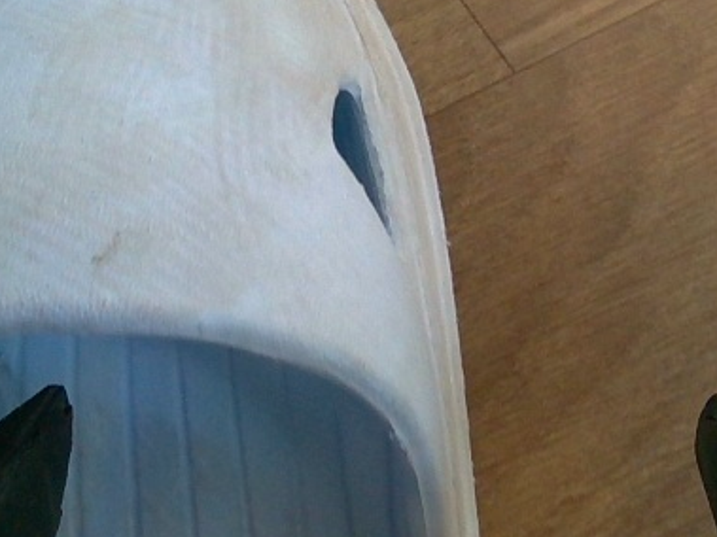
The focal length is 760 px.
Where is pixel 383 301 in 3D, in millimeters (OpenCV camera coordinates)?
(3, 4, 88)

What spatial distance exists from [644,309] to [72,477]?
3.90 inches

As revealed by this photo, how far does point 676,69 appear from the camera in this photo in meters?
0.147

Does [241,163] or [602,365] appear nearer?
[241,163]

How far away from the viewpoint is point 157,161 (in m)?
0.084

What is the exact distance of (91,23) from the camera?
0.095 metres

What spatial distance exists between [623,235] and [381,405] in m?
0.075

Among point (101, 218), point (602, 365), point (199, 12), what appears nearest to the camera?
point (101, 218)

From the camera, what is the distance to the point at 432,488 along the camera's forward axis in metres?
0.090

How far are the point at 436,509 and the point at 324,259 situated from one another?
34 millimetres

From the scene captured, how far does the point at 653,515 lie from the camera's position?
12.5 cm

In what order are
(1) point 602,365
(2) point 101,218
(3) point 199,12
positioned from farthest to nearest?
(1) point 602,365 > (3) point 199,12 > (2) point 101,218

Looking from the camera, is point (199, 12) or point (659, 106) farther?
point (659, 106)

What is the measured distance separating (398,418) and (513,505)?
52mm

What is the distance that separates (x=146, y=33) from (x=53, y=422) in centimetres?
5.1

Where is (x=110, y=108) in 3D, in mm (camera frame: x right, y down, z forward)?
(-29, -19, 87)

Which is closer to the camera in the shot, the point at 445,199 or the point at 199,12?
the point at 199,12

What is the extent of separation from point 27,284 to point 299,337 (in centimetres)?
2.7

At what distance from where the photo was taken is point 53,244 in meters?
0.075

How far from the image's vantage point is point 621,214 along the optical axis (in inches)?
5.50

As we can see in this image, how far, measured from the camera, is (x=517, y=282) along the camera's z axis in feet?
0.446

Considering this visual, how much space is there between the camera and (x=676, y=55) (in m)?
0.148

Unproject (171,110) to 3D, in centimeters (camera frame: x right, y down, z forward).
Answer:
(-2.3, -1.9, 8.9)
